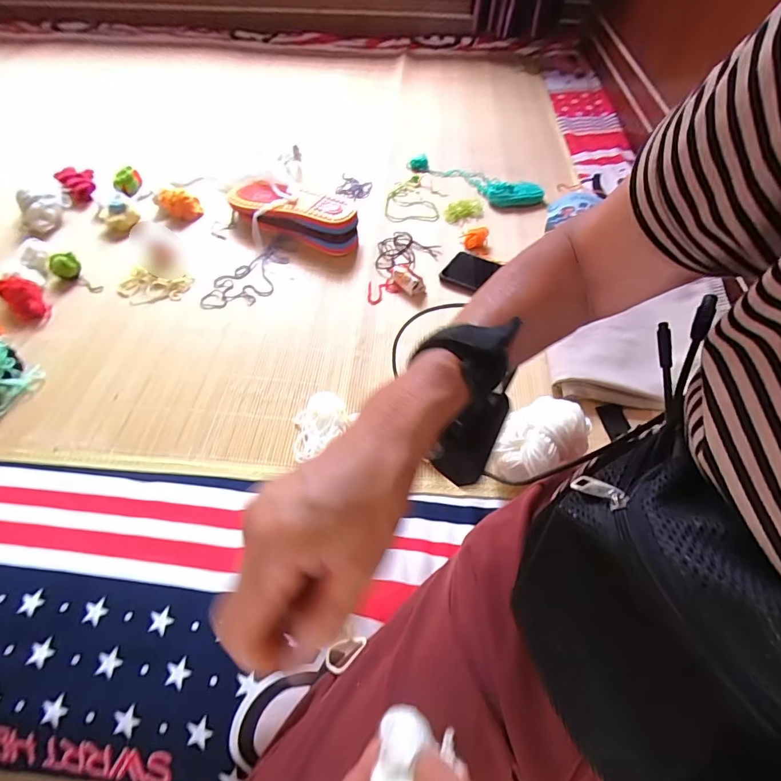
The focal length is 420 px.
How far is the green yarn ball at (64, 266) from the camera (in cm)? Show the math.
Edges: (48, 266), (81, 266)
Real size ≈ 5.4 cm
Size in the image = 81 − 48 = 33 px
Distance from the camera = focal length × real size ÷ size in the image = 420 × 5.4 ÷ 33 = 68.7 cm
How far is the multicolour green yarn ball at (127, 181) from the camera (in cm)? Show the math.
Edges: (135, 168), (118, 192)
Real size ≈ 5.6 cm
Size in the image = √((135 − 118)² + (192 − 168)²) = 29 px
Distance from the camera = focal length × real size ÷ size in the image = 420 × 5.6 ÷ 29 = 81.1 cm
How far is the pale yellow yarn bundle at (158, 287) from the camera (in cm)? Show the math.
Edges: (120, 283), (186, 292)
Real size ≈ 10.6 cm
Size in the image = √((186 − 120)² + (292 − 283)²) = 67 px
Distance from the camera = focal length × real size ÷ size in the image = 420 × 10.6 ÷ 67 = 66.4 cm
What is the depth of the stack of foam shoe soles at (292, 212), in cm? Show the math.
Edges: (228, 192), (358, 243)
Real size ≈ 24.4 cm
Size in the image = √((358 − 228)² + (243 − 192)²) = 140 px
Distance from the camera = focal length × real size ÷ size in the image = 420 × 24.4 ÷ 140 = 73.2 cm
